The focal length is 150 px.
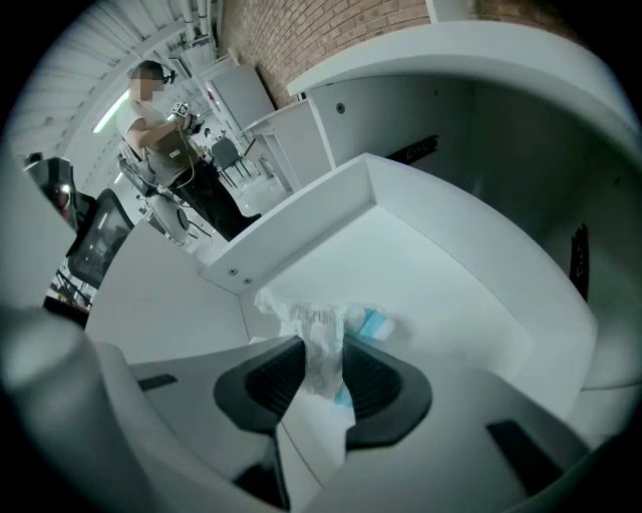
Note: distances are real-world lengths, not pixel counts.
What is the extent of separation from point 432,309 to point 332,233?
0.562 ft

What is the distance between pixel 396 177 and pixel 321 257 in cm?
15.2

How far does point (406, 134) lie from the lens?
22.3cm

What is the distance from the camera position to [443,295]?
0.477 ft

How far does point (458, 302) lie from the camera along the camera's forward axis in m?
0.135

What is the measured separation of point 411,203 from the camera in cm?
17.9

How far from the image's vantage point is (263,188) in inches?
72.10

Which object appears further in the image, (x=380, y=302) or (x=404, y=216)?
(x=404, y=216)

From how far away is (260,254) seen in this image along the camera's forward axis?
213 millimetres

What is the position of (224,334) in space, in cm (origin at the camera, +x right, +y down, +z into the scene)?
(-12.4, 9.6, 15.8)

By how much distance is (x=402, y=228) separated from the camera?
20.6cm

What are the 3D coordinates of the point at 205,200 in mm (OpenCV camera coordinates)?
(-772, -375, 808)

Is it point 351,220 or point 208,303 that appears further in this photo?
point 351,220

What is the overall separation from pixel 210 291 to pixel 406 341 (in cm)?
25.7

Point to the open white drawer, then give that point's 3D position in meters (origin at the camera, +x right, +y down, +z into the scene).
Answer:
[440,270], at (0.147, 0.015, 0.160)

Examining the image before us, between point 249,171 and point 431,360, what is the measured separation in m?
3.131

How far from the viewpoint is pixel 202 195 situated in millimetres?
782

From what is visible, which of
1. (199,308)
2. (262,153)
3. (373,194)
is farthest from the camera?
(262,153)
